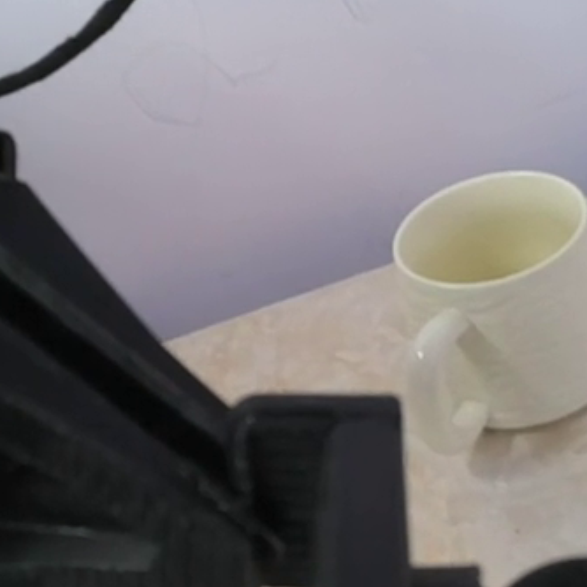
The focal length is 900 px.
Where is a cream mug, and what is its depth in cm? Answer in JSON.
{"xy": [512, 311], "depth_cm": 37.2}
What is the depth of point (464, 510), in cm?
39.2
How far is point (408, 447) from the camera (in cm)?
43.3
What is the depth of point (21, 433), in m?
0.124
